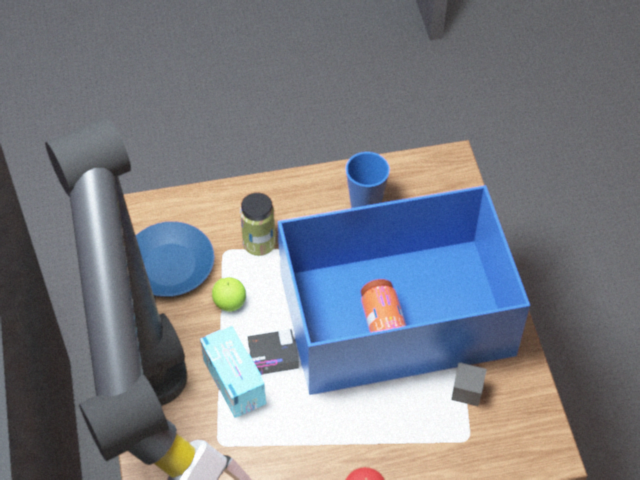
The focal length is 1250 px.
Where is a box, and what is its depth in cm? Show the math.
Location: (233, 371)
Opposite edges: (213, 333), (253, 409)
Span in the image = √((253 − 213)² + (409 − 333)²) = 86 px
True span ≈ 14.9 cm
Distance from the camera = focal length × true span ÷ span in the image = 1250 × 14.9 ÷ 86 = 216.6 cm
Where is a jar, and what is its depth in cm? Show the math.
Location: (258, 224)
Opposite edges: (241, 224), (274, 223)
Span in the image = √((274 − 241)² + (224 − 223)²) = 33 px
True span ≈ 6.0 cm
Distance from the camera = focal length × true span ÷ span in the image = 1250 × 6.0 ÷ 33 = 227.3 cm
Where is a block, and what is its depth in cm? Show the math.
Location: (468, 384)
Opposite edges: (464, 403), (472, 366)
Span in the image = √((472 − 464)² + (403 − 366)²) = 38 px
True span ≈ 6.6 cm
Distance from the camera = focal length × true span ÷ span in the image = 1250 × 6.6 ÷ 38 = 217.1 cm
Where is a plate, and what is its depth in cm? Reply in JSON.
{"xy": [175, 257], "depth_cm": 235.9}
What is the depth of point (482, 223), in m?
2.30
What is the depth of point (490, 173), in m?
3.25
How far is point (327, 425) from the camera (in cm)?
216.3
